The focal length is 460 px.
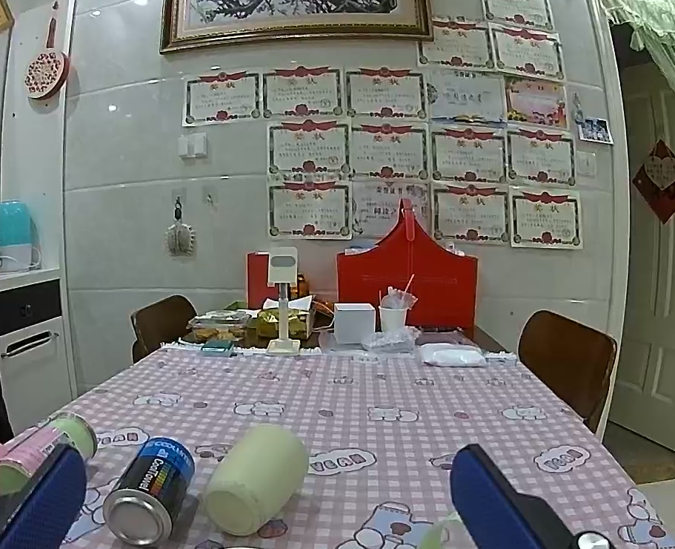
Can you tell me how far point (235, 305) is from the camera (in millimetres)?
1505

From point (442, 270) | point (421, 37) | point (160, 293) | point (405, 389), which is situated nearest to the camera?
point (405, 389)

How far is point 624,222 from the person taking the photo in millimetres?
1433

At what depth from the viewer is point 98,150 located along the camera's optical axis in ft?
4.954

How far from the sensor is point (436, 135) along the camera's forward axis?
57.11 inches

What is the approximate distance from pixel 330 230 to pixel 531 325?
0.697 metres

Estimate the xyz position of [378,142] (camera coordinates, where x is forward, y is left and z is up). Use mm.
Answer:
(1463, -144, 433)

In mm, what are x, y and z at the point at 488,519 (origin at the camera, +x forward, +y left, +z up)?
(91, -37, -55)

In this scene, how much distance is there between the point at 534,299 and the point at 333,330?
0.749m

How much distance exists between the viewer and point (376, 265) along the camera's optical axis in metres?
1.299

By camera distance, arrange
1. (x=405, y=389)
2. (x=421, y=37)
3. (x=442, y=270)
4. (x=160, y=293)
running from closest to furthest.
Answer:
(x=405, y=389), (x=442, y=270), (x=421, y=37), (x=160, y=293)

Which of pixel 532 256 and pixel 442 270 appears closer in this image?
pixel 442 270

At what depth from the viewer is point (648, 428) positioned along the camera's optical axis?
6.359 ft

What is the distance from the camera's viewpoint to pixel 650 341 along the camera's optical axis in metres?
1.996

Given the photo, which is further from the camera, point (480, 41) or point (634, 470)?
point (634, 470)

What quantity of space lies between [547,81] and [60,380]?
2.117m

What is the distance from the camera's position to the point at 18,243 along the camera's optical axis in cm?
141.2

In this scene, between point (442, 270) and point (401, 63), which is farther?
point (401, 63)

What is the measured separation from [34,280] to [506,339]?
5.505 ft

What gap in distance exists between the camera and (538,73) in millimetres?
1405

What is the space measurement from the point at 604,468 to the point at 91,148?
178.5 cm

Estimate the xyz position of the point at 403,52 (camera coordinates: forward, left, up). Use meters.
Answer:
(1.429, -0.245, 0.756)

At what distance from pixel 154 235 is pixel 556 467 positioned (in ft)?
4.717
